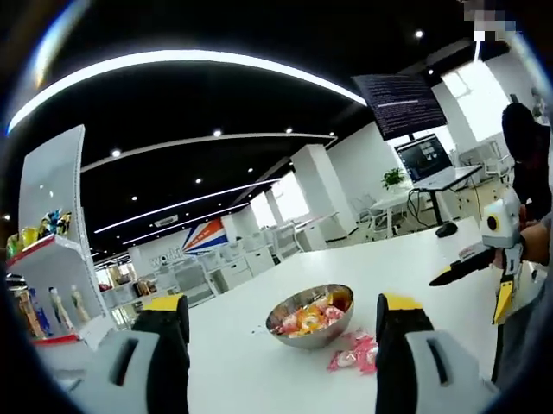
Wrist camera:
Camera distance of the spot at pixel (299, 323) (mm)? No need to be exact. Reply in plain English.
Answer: Approximately 351 millimeters.
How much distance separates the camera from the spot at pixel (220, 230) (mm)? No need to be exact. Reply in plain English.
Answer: Roughly 5715 millimeters from the viewpoint.
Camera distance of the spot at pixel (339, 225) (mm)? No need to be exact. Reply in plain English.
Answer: It's about 4133 millimeters away.
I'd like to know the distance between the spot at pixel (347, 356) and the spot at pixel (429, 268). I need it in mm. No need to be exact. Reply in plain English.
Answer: Roughly 348 millimeters in a straight line.
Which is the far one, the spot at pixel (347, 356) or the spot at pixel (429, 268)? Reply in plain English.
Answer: The more distant is the spot at pixel (429, 268).
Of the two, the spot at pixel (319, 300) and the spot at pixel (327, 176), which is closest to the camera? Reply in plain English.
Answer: Should be the spot at pixel (319, 300).
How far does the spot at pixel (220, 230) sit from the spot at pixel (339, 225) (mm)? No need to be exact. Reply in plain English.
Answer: ~3721 millimeters
